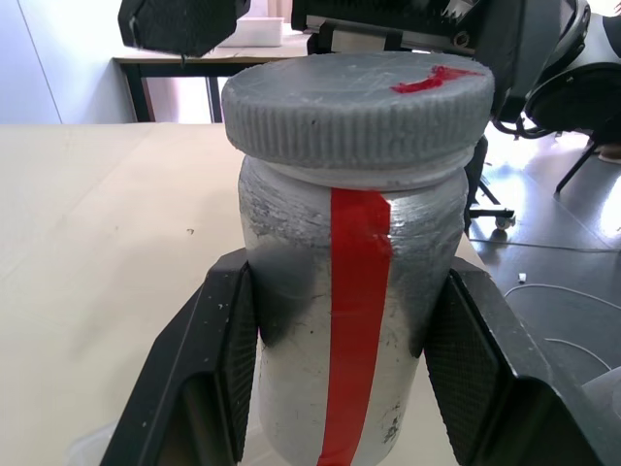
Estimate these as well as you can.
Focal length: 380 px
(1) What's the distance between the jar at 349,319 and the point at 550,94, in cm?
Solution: About 28.0 cm apart.
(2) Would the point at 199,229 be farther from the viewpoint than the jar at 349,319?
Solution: yes
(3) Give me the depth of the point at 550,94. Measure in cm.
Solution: 26.6 cm or so.
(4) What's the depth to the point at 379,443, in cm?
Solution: Estimated at 9.4 cm.
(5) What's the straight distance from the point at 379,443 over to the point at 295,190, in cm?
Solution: Estimated: 7.0 cm.
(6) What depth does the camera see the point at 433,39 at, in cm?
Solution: Roughly 11.6 cm from the viewpoint.
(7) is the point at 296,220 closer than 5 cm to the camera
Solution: no
